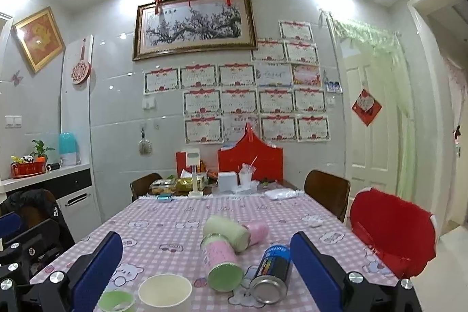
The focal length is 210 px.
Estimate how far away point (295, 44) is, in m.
1.278
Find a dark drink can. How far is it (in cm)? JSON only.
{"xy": [270, 281], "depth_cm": 28.6}
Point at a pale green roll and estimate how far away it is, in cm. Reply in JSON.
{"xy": [237, 235], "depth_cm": 46.3}
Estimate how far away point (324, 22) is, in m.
1.200
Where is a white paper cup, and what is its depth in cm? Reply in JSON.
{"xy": [166, 295], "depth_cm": 27.5}
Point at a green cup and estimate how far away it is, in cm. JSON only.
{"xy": [117, 304], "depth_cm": 29.2}
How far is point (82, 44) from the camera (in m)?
1.391
